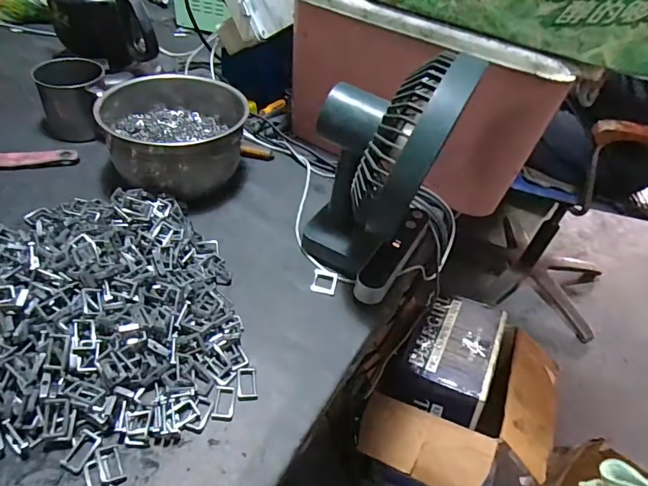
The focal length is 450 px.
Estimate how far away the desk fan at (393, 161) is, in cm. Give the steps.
Edge pixels: (452, 51), (359, 302)
Physical span ≈ 24.4 cm
Span in the image = √((452 − 359)² + (302 − 51)²) = 268 px
Distance from the camera = focal length × physical span / span in the image = 450 × 24.4 / 268 = 41.0 cm
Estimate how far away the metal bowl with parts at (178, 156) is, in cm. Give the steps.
Edge pixels: (92, 111), (249, 111)
Physical span ≈ 18.6 cm
Span in the image = 249 − 92 = 157 px
Distance from the camera = focal length × physical span / span in the image = 450 × 18.6 / 157 = 53.3 cm
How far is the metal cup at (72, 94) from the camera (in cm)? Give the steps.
Edge pixels: (68, 57), (68, 142)
Physical span ≈ 11.4 cm
Span in the image = 142 − 57 = 85 px
Distance from the camera = focal length × physical span / span in the image = 450 × 11.4 / 85 = 60.4 cm
